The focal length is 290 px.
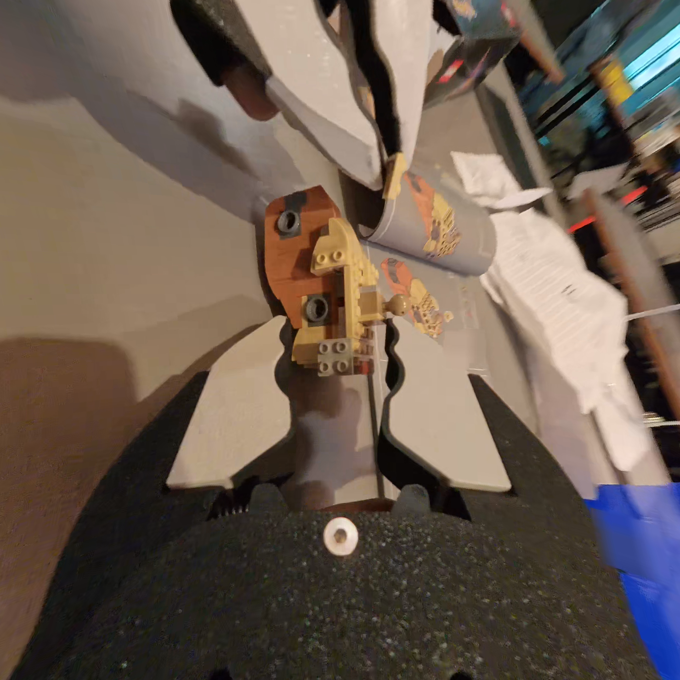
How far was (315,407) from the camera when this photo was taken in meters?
0.154

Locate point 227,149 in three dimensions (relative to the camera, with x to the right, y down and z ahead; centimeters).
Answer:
(-6.8, -11.5, 17.3)

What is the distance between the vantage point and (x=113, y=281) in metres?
0.122

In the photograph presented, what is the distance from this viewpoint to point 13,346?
0.330ft

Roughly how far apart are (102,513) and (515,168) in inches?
23.25

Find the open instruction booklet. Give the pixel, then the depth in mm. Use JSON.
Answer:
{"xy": [474, 235], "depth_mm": 228}

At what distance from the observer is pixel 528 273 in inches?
11.57

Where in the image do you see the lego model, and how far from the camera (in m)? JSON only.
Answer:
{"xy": [294, 265], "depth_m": 0.145}

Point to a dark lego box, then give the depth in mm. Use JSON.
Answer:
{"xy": [478, 47], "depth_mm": 289}

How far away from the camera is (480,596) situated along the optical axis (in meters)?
0.043

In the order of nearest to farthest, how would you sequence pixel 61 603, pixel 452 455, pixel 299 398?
pixel 61 603 → pixel 452 455 → pixel 299 398

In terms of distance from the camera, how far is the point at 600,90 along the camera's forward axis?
11.356ft

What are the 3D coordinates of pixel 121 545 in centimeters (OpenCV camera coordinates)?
(-3.9, 3.7, 5.1)

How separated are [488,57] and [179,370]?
1.579ft

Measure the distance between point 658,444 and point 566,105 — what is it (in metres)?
5.164

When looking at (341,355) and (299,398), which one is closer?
(341,355)

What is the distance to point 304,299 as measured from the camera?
0.142m

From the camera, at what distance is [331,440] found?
15.4 centimetres

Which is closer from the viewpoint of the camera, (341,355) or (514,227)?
(341,355)

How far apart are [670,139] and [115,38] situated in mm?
4842
